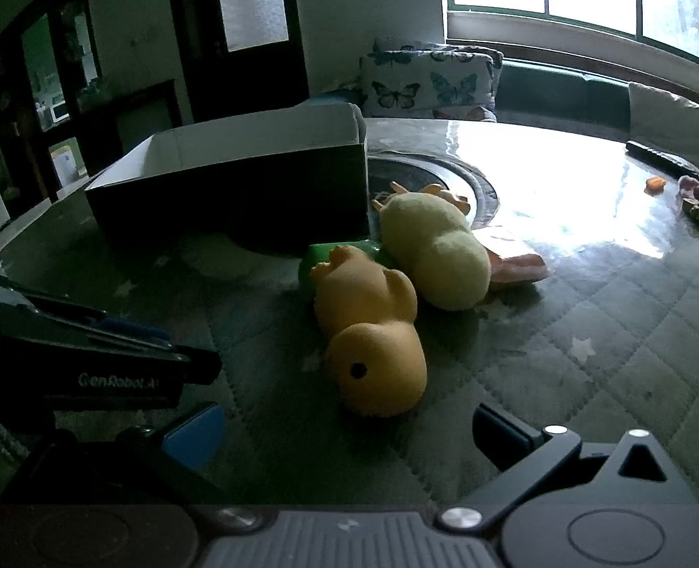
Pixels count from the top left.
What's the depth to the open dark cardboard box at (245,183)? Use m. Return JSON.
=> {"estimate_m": 0.317}
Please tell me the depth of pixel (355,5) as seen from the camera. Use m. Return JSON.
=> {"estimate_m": 1.601}
